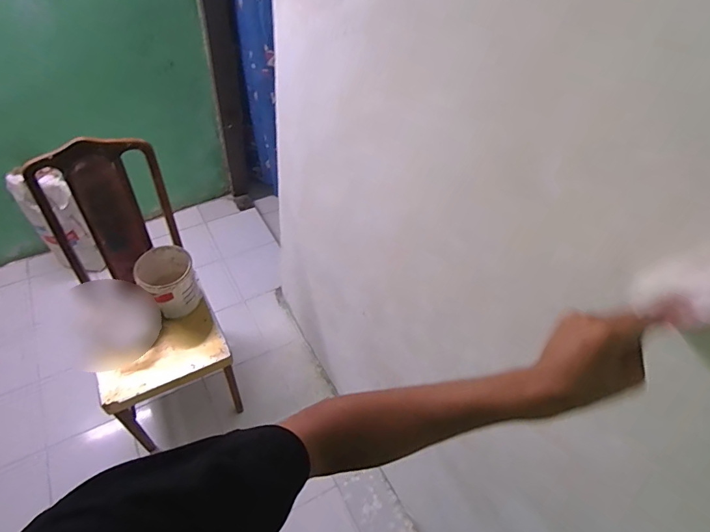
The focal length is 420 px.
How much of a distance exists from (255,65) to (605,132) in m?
1.592

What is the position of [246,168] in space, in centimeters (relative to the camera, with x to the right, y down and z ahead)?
(-61.2, -54.2, 228.2)

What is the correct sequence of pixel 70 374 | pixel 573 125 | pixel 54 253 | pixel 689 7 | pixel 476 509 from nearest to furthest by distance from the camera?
pixel 689 7 → pixel 573 125 → pixel 476 509 → pixel 70 374 → pixel 54 253

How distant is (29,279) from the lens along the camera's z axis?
1890mm

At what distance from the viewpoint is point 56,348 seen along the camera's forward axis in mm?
1719

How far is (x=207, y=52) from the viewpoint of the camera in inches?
69.96

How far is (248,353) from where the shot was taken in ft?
5.999

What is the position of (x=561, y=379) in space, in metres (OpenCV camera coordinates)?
(0.187, 0.104, 0.408)

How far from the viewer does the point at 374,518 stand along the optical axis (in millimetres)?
1412

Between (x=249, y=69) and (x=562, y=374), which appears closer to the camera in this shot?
(x=562, y=374)

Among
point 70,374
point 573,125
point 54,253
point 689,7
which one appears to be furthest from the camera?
point 54,253

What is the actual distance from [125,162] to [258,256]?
1.124 m

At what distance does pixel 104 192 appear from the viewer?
3.931ft

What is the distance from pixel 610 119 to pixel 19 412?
2.218 metres

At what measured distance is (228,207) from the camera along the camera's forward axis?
239.8 centimetres

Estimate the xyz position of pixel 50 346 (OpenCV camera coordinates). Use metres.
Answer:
(-1.342, 0.355, 1.716)

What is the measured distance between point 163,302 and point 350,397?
3.446 feet

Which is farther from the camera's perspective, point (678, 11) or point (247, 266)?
point (247, 266)

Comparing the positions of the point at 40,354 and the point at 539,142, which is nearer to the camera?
the point at 539,142

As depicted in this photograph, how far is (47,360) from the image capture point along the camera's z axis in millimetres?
1701

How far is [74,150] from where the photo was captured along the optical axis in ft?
3.592

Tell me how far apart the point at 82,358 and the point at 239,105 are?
1.353m

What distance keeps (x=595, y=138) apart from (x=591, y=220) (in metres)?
0.092
